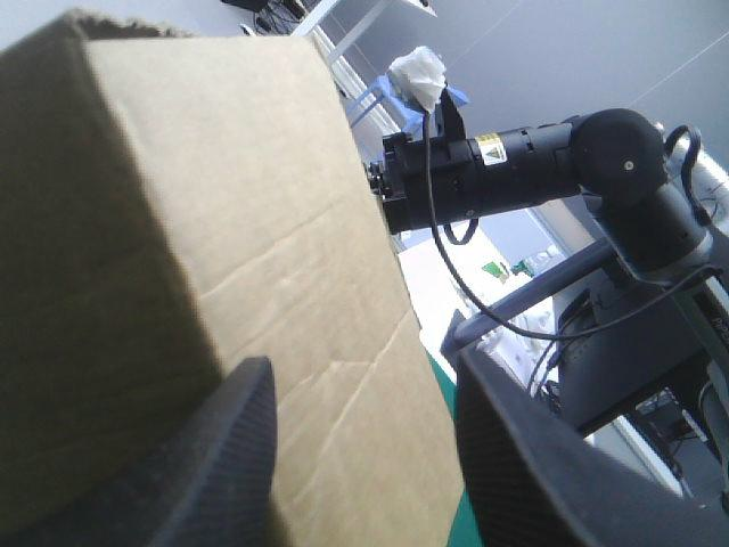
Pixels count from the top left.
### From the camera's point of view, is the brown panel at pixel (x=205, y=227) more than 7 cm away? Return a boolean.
True

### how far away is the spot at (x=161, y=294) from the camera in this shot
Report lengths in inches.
Roughly 4.3 in.

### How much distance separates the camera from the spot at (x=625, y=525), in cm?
Roughly 6.0 cm.

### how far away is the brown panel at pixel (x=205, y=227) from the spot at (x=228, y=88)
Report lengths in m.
Roughly 0.042 m.

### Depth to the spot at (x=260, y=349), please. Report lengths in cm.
Roughly 12.6 cm.

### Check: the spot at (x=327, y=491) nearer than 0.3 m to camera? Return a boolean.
True

